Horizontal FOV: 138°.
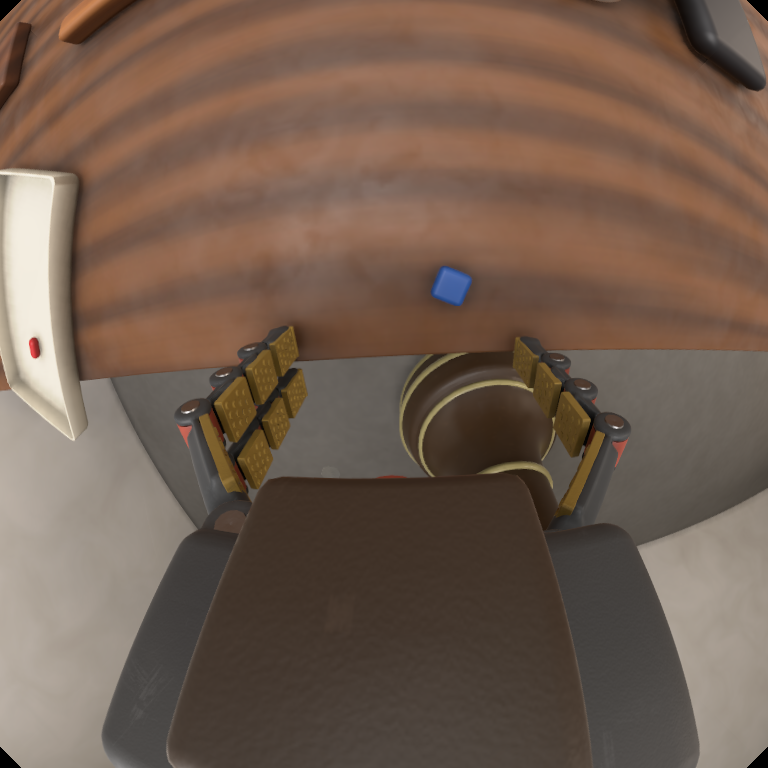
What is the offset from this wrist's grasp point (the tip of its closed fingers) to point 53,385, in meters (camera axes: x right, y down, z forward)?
(-0.376, 0.014, 0.047)

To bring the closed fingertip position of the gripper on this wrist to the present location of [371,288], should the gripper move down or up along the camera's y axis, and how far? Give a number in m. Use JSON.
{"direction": "up", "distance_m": 0.038}

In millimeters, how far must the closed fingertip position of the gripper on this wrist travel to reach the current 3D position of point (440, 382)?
708

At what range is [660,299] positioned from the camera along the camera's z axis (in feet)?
0.49

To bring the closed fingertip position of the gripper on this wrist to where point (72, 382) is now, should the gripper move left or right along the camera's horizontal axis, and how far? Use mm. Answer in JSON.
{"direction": "left", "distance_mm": 307}

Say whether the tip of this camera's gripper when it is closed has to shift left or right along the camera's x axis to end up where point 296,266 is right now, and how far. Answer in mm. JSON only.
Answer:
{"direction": "left", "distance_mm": 59}

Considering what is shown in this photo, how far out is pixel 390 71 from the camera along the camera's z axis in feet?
0.34

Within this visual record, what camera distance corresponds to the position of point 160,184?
0.13 m

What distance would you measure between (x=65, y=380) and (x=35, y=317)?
0.282ft

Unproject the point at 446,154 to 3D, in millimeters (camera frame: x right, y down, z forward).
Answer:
(31, -113, 127)

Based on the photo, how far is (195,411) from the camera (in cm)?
9.5

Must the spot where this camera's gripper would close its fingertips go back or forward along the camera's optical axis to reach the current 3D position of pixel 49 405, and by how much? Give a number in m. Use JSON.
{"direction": "forward", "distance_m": 0.055}

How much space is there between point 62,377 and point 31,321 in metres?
0.09

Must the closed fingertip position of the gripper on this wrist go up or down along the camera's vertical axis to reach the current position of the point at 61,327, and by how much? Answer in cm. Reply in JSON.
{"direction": "up", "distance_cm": 3.5}

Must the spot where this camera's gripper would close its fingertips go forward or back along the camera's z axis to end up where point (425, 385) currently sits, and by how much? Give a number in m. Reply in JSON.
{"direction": "forward", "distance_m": 0.730}

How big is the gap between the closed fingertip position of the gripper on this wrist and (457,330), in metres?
0.03

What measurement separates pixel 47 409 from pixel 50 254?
21.0 cm

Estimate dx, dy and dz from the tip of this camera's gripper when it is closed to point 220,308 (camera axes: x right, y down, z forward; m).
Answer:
(-0.112, -0.034, 0.006)

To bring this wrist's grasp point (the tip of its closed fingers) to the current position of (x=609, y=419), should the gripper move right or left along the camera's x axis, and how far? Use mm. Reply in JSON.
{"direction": "right", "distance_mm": 66}

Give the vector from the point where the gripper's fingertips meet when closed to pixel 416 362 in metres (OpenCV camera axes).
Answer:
(0.093, -0.057, 0.857)
